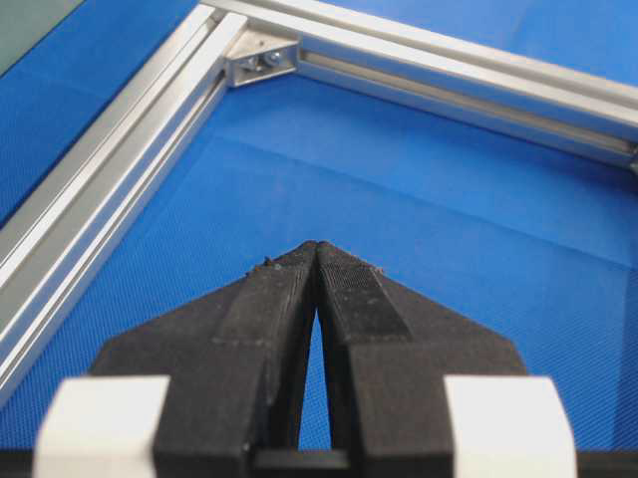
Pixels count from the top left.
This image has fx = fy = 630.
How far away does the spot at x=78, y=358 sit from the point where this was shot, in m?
In this image, the depth of the spot at x=78, y=358 is roughly 0.240m.
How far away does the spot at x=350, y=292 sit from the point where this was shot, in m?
In this image, the depth of the spot at x=350, y=292 is roughly 0.104m.
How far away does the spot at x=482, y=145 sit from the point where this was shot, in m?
In this image, the depth of the spot at x=482, y=145 is roughly 0.322m.
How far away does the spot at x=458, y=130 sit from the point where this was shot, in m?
In this image, the depth of the spot at x=458, y=130 is roughly 0.327m.
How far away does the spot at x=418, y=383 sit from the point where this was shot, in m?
In this image, the depth of the spot at x=418, y=383 is roughly 0.068m.
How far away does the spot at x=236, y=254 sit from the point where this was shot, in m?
In this image, the depth of the spot at x=236, y=254 is roughly 0.273m.
